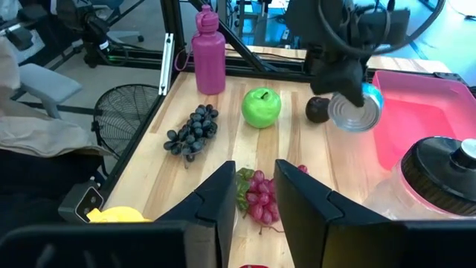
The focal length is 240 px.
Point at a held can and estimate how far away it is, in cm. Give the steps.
Pixel: (356, 111)
Endpoints: (331, 119), (383, 100)
Apparent span = sqrt((383 - 331)^2 + (119 - 100)^2) = 55 px
Actual span: about 8.6 cm
Distance = focal length * actual span / apparent span = 240 * 8.6 / 55 = 37.5 cm
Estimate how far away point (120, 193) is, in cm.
39.8
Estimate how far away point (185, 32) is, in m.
0.60
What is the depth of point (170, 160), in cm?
44.9
